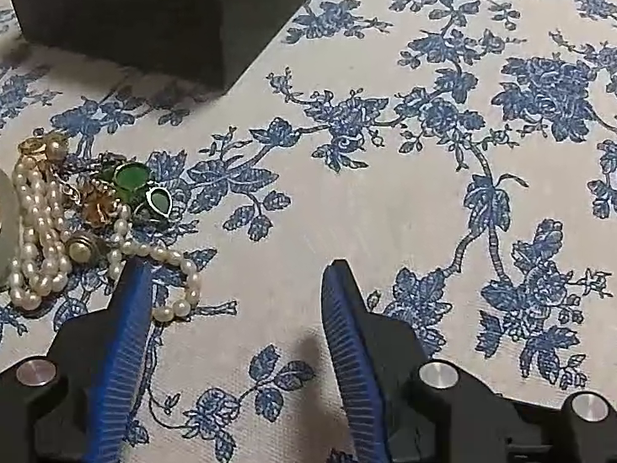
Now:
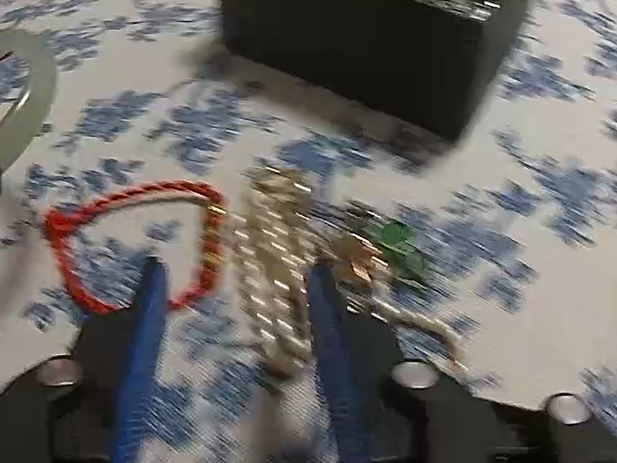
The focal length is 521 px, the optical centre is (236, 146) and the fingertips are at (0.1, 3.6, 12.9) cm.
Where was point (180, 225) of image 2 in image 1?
out of view
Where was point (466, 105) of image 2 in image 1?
[223, 51]
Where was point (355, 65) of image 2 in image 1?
[122, 32]
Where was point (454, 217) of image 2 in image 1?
[209, 156]
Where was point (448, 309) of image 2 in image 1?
[189, 242]
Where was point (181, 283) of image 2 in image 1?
out of view
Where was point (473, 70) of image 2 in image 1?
[222, 15]
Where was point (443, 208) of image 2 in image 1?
[199, 150]
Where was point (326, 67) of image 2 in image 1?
[102, 40]
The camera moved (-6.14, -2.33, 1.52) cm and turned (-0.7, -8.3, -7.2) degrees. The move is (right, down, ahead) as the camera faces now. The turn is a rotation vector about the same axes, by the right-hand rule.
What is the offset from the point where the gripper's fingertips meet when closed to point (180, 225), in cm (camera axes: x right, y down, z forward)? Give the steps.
Match in image 1: out of view, so can't triangulate
Estimated depth: about 18.2 cm
Right of the camera = (x - centre x) * depth / focal length = (180 - 236) * 18.2 / 521 = -2.0 cm
Down from the camera = (y - centre y) * depth / focal length = (225 - 146) * 18.2 / 521 = 2.8 cm
From the fingertips = (right, down, depth) - fingertips = (-2.0, 2.8, 18.2) - (0.1, 3.6, 12.9) = (-2.1, -0.8, 5.3) cm
Between the fingers? no
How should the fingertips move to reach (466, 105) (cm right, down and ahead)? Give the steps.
Match in image 1: (223, 51)
Lens distortion: too large to triangulate
Estimated depth: about 18.6 cm
Right of the camera: about 8.8 cm
Down from the camera: about -1.6 cm
From the fingertips = (right, down, depth) - fingertips = (8.8, -1.6, 18.6) - (0.1, 3.6, 12.9) = (8.7, -5.2, 5.7) cm
Between the fingers? no
